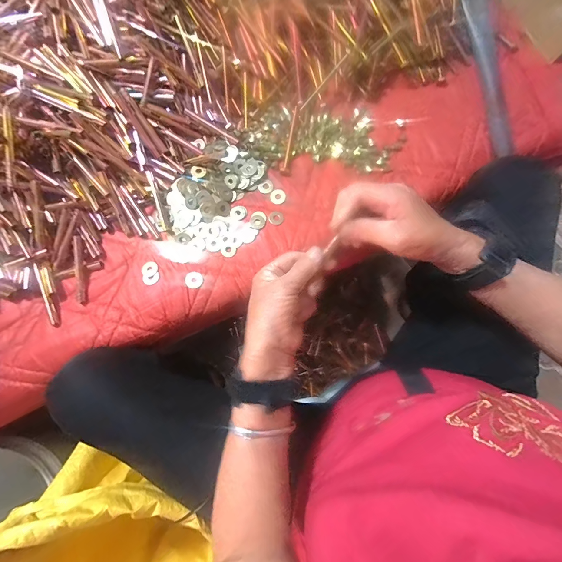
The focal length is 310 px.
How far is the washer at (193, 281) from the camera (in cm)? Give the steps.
Endpoints: (184, 280), (204, 280)
Physical size: about 2.7 cm
Apparent size = 204 - 184 = 20 px
Distance from the camera = focal length * physical size / apparent size = 310 * 2.7 / 20 = 41.9 cm
